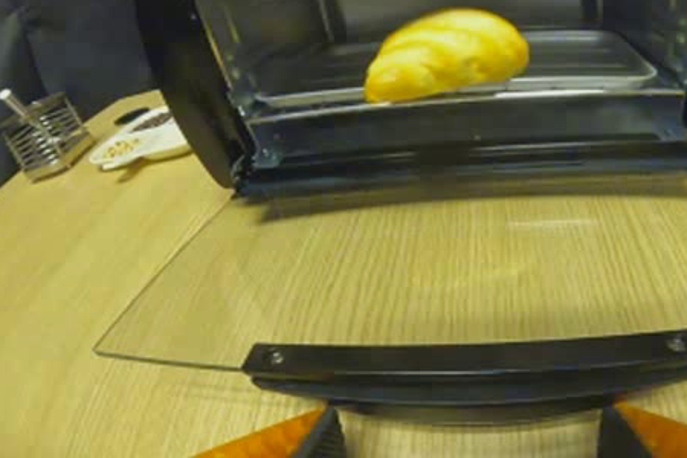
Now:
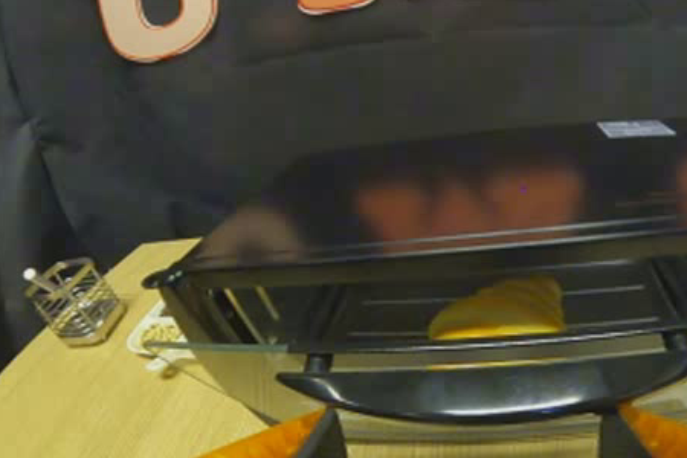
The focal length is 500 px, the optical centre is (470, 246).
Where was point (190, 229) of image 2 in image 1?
[167, 99]
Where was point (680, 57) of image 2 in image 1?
out of view
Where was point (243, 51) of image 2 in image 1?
out of view
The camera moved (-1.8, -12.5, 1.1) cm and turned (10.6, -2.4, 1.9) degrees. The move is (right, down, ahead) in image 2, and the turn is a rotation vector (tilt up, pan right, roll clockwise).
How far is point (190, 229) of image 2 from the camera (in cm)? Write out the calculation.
Same point in image 1: (167, 99)
Lens distortion: too large to triangulate
Depth ≈ 93.9 cm
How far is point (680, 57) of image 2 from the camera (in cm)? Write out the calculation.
Same point in image 1: out of view, so can't triangulate
Depth ≈ 66.6 cm
